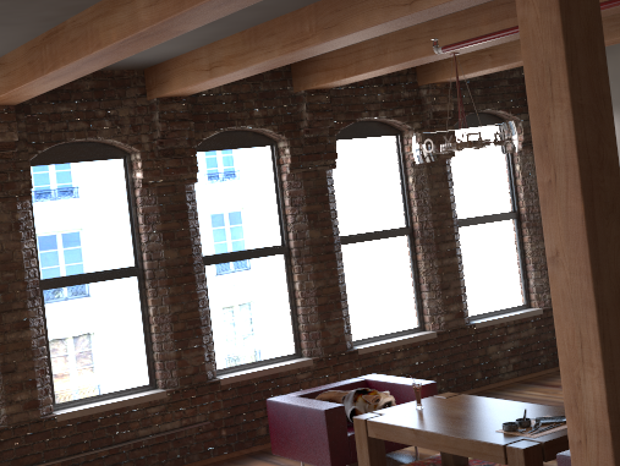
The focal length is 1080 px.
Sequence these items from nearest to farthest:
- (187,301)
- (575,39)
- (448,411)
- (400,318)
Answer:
1. (575,39)
2. (448,411)
3. (187,301)
4. (400,318)

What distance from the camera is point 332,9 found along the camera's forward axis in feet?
22.0

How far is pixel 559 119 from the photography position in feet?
17.1

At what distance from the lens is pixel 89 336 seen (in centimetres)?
902

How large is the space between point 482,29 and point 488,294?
4.27 metres

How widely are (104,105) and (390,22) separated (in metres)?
3.40

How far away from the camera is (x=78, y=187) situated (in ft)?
29.6

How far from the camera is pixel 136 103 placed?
9.08 metres

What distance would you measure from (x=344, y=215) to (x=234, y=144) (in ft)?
4.49

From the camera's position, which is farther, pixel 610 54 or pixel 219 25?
pixel 610 54

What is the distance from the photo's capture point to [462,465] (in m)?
8.21

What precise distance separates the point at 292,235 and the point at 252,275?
0.53m

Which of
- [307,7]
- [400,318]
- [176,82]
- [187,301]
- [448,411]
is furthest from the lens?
[400,318]

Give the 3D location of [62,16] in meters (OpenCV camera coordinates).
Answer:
(-1.46, -1.28, 6.38)

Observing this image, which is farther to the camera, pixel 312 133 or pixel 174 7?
pixel 312 133

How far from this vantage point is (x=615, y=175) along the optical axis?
5.30 meters

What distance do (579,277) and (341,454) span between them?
3350mm

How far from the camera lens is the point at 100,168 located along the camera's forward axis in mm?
9136

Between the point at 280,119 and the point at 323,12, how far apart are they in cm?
307

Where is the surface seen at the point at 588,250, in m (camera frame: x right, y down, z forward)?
(1.34, 0.08, 5.18)

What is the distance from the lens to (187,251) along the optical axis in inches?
367

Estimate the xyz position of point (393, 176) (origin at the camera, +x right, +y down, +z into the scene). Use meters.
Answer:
(0.83, -0.56, 10.79)

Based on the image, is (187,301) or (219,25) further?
(187,301)
